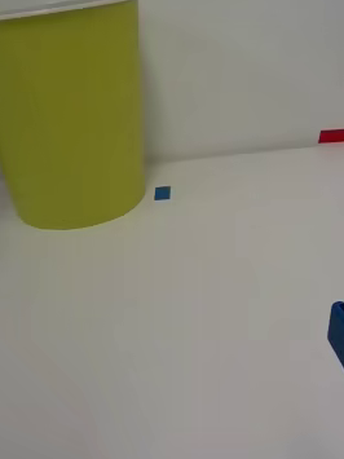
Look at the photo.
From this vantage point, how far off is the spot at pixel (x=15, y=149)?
Depth: 0.512 metres.
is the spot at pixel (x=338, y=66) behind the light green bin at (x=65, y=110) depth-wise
yes
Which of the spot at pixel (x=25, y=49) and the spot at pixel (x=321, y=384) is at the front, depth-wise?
The spot at pixel (x=321, y=384) is closer.
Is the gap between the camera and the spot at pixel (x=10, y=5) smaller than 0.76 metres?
yes
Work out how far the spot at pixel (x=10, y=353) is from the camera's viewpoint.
0.384 metres, roughly.
